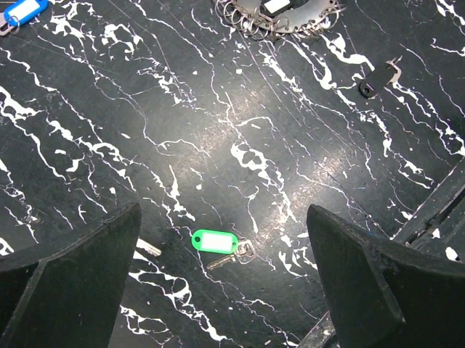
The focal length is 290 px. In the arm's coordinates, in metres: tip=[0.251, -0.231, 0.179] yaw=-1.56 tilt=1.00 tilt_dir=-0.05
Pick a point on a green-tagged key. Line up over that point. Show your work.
Green-tagged key: at (219, 242)
Going straight down, the gripper lands at: (211, 210)
Gap right in the image ≈ 0.008 m
Gap up in the image ≈ -0.033 m
Image right, in the arm's axes = (cos(yaw), sin(yaw)) = (cos(-1.56), sin(-1.56)) = (0.011, -1.000)
Image up, in the arm's axes = (-sin(yaw), cos(yaw)) = (1.000, 0.011)
Move = gap right · image right + gap up · image up = 0.008 · (0.011, -1.000) + (-0.033) · (1.000, 0.011) = (-0.033, -0.008) m
Target = tip + move = (0.251, -0.231) + (-0.033, -0.008) = (0.218, -0.239) m
Distance to move = √((-0.033)² + (-0.008)²) = 0.034 m
Lined up before the move (within 0.02 m)? 0.034 ≥ 0.02, so no
